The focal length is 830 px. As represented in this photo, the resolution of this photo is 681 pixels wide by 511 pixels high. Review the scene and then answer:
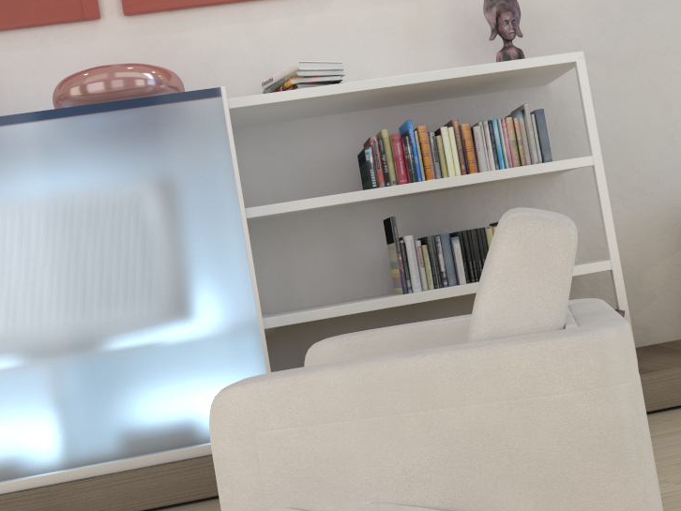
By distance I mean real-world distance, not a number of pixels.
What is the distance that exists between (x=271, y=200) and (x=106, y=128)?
96 centimetres

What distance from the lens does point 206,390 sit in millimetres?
3188

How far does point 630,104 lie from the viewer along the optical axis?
13.6 feet

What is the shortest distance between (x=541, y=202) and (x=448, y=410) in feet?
8.40

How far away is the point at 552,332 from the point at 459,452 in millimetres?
314

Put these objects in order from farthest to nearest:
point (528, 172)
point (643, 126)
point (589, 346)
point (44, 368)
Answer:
1. point (643, 126)
2. point (528, 172)
3. point (44, 368)
4. point (589, 346)

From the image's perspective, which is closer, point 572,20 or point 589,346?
point 589,346

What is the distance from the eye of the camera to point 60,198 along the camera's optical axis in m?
3.15

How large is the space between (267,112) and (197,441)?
4.72ft

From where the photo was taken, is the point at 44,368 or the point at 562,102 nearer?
the point at 44,368

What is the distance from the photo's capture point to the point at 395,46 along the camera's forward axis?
158 inches

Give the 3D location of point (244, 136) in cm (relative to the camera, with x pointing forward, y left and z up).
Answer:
(392, 45, 56)

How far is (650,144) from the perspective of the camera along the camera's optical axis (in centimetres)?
416

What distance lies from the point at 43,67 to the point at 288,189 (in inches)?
49.5

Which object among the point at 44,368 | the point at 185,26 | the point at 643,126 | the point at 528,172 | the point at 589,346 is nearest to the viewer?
the point at 589,346

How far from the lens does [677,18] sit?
13.8 feet

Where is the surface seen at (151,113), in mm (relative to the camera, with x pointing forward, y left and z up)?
(3199, 728, 546)

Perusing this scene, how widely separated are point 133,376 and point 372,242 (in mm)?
1346

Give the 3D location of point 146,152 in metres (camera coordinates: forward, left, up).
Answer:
(3.19, 0.74, 0.40)

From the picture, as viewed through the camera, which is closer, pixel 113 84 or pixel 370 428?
pixel 370 428

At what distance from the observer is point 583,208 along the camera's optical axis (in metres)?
4.10

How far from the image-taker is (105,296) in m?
3.15

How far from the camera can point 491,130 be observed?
3656mm
